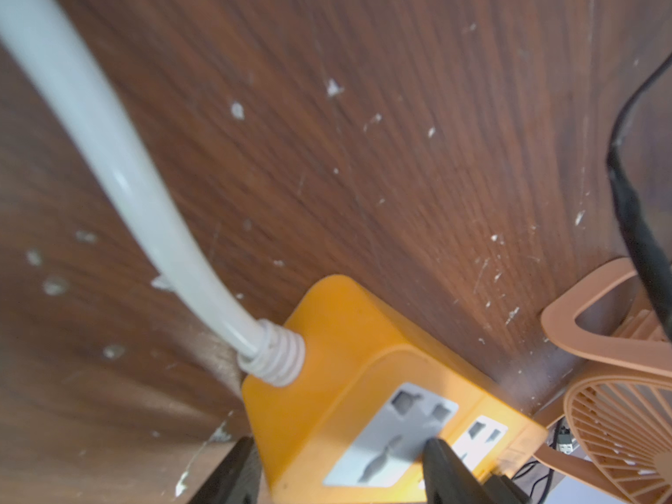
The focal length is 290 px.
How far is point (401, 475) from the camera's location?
0.281 feet

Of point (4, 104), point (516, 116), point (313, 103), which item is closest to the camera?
point (4, 104)

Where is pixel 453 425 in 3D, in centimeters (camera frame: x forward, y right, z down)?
(8.9, 3.7, 5.1)

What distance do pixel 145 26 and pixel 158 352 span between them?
61mm

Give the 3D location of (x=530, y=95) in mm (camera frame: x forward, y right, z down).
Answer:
(93, 59, -44)

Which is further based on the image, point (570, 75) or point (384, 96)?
point (570, 75)

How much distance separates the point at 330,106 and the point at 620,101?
0.125m

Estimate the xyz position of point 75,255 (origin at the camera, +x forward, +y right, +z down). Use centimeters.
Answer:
(5.5, -4.8, 0.1)

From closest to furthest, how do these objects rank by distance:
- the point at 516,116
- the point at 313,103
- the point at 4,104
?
the point at 4,104, the point at 313,103, the point at 516,116

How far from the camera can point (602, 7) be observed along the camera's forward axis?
9.2 cm

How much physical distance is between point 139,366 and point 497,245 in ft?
0.405

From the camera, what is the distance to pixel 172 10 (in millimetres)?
49

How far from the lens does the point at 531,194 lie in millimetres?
114

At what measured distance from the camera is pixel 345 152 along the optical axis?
0.072m

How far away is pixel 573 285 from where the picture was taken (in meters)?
0.165

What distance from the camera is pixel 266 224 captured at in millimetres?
69

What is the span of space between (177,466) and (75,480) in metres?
0.024

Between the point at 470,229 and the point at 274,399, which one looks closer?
the point at 274,399

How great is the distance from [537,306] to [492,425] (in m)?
0.080

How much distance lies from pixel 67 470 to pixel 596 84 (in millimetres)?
192

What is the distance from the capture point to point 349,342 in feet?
0.219

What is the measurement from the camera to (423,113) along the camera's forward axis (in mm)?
77
